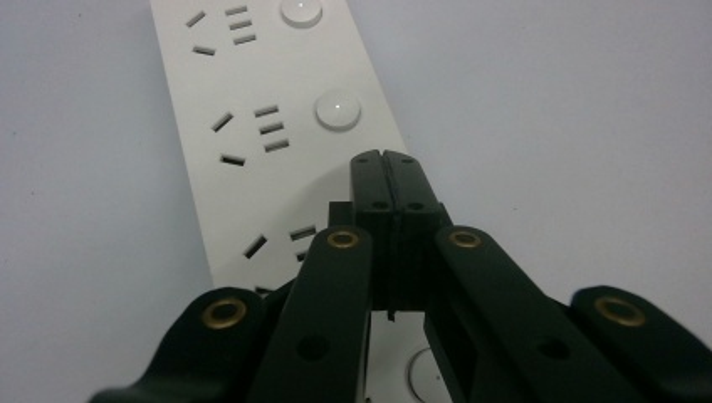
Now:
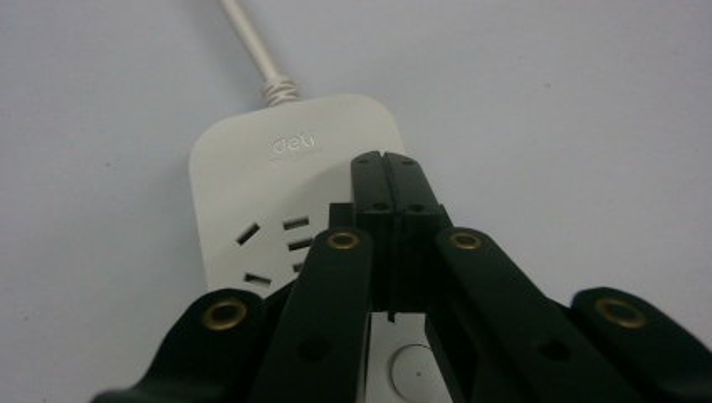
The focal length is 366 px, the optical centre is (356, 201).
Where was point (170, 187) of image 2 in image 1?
[136, 31]
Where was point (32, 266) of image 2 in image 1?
[17, 95]
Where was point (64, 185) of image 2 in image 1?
[41, 33]
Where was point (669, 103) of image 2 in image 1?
out of view
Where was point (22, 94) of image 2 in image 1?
out of view
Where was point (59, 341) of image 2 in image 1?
[44, 150]
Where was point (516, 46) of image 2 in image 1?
out of view
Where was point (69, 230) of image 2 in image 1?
[48, 68]
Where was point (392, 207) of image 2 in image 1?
on the gripper
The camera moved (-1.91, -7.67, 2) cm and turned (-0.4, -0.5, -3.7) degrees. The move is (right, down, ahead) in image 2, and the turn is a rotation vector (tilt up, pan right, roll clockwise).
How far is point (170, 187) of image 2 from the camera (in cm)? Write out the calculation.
Same point in image 1: (136, 31)
Lens distortion: small
Corrected for the turn = (136, 31) rotated by (0.4, 0.5, 3.7) degrees = (151, 15)
Parallax in y = 15 - 187 = -172 px
Pixels from centre = 15 - 201 = -186 px
Depth = (focal length × move down - pixels from centre × move ahead) / parallax = (366 × (-7.67) - (-186) × 2) / (-172) = (-2807.22 - (-372)) / (-172) = -2435.22 / (-172) = 14.2 cm
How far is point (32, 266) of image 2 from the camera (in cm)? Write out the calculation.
Same point in image 1: (17, 95)
Lens distortion: small
Corrected for the turn = (17, 95) rotated by (0.4, 0.5, 3.7) degrees = (30, 72)
Parallax in y = 72 - 266 = -194 px
Pixels from centre = 72 - 201 = -129 px
Depth = (focal length × move down - pixels from centre × move ahead) / parallax = (366 × (-7.67) - (-129) × 2) / (-194) = (-2807.22 - (-258)) / (-194) = -2549.22 / (-194) = 13.1 cm
